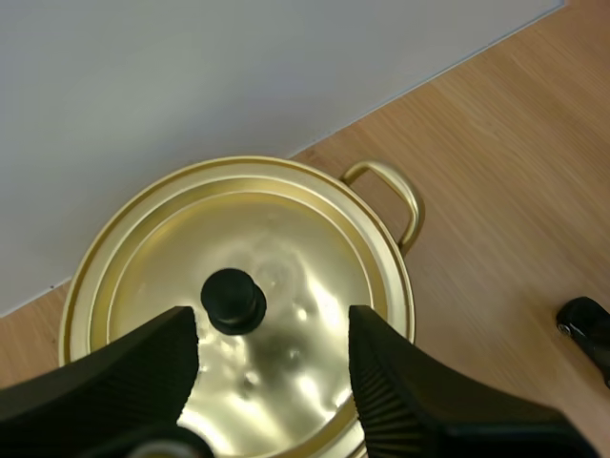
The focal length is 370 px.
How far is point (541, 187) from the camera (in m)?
0.293
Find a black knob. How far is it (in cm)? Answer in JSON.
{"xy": [233, 301], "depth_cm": 15.8}
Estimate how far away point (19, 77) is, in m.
0.137
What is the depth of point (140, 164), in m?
0.212
